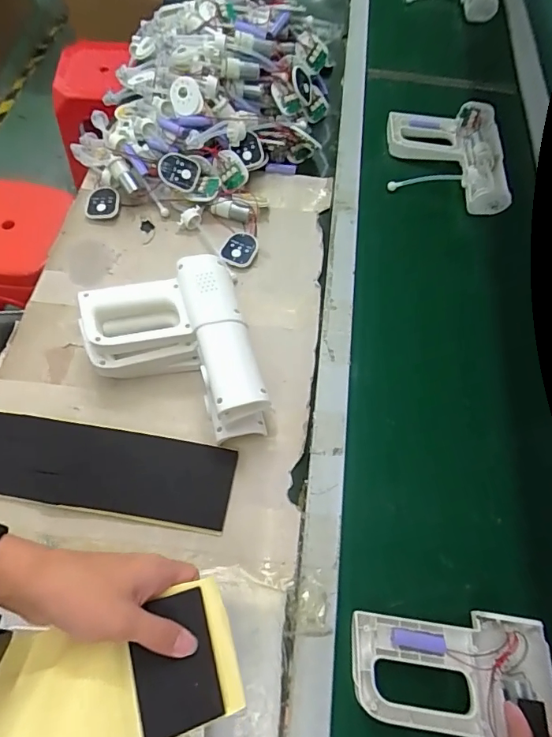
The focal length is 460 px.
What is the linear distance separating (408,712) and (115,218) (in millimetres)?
730

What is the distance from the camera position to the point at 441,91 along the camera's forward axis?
830 millimetres

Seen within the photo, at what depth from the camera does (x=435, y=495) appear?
558mm

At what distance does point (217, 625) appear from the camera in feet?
1.243

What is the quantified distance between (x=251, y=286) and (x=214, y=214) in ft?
0.476

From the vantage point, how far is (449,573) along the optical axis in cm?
50.6

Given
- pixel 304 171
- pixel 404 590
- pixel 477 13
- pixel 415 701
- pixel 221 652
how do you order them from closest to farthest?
pixel 221 652 < pixel 415 701 < pixel 404 590 < pixel 304 171 < pixel 477 13

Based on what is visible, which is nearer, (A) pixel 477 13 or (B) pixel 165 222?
(B) pixel 165 222

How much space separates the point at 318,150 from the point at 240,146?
5.21 inches

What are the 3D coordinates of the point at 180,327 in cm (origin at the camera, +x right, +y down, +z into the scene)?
(-11.4, -4.9, 54.9)

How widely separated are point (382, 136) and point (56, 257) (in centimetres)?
57.0

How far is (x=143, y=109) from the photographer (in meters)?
0.794

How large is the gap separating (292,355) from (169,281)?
0.588 feet

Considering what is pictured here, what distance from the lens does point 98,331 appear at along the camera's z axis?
1.780 ft

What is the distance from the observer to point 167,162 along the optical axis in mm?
692

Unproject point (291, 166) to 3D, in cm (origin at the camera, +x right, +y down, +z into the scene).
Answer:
(2.6, -34.0, 77.6)

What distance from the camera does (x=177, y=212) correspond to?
71.5 centimetres

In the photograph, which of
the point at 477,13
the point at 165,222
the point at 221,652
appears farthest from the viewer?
the point at 477,13

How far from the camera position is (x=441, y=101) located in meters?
0.813

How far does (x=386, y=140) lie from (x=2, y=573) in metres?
0.803

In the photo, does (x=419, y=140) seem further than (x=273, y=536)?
Yes

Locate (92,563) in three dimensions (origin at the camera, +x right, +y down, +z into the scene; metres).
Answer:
(-0.131, 0.140, 0.331)

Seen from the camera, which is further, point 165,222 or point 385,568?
point 165,222
